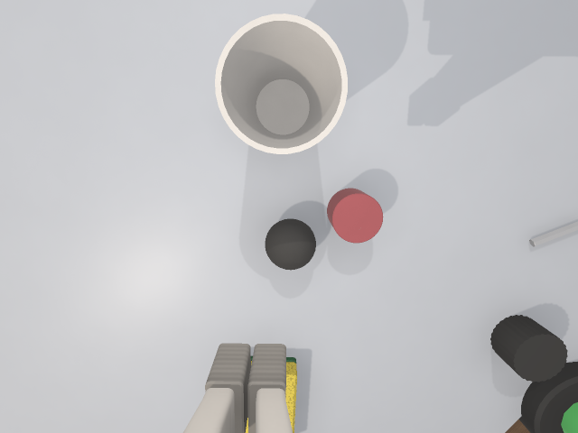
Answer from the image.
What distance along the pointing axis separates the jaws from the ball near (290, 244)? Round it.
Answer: Approximately 14 centimetres
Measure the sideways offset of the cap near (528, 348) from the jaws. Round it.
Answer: 21 centimetres to the right
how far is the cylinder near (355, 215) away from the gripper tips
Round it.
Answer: Approximately 16 centimetres
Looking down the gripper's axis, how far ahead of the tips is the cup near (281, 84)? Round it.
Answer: Approximately 17 centimetres
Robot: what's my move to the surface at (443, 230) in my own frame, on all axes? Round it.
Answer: 14 centimetres to the right, then 0 centimetres up, then 18 centimetres forward
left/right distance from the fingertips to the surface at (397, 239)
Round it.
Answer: 10 centimetres to the right
